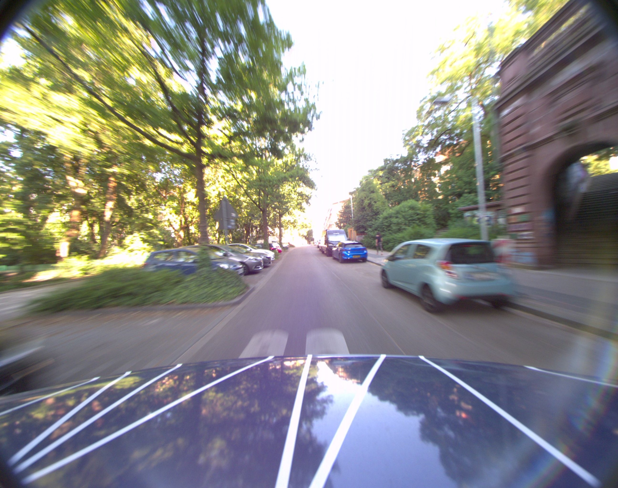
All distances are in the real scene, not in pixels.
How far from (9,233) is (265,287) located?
39.5 feet

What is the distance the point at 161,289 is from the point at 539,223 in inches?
471

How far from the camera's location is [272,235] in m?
69.9

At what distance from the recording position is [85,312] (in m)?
5.26

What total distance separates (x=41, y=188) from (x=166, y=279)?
1552 cm

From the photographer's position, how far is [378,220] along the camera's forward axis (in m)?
23.9

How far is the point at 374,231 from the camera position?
79.3 ft

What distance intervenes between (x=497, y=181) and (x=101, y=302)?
26.0m

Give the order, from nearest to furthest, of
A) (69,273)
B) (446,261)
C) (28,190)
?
(446,261), (69,273), (28,190)

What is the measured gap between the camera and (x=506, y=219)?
8.47m

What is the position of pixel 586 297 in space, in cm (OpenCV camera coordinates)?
(625, 115, 491)

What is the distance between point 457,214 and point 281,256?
17016mm

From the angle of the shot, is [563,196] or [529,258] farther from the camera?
[563,196]

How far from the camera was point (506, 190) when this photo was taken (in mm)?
8488

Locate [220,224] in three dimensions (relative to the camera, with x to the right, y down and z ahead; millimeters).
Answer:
(-2862, -705, 6923)

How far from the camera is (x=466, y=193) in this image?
20.0 meters

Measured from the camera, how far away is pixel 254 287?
26.6 ft

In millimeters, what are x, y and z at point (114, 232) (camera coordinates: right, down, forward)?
(-15140, -1066, 16785)

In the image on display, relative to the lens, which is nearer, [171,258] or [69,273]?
[171,258]

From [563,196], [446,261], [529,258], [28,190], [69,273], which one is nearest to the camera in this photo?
[446,261]

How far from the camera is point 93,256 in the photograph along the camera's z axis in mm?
15023

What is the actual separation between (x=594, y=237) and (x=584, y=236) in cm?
28

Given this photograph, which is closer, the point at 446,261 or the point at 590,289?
the point at 446,261
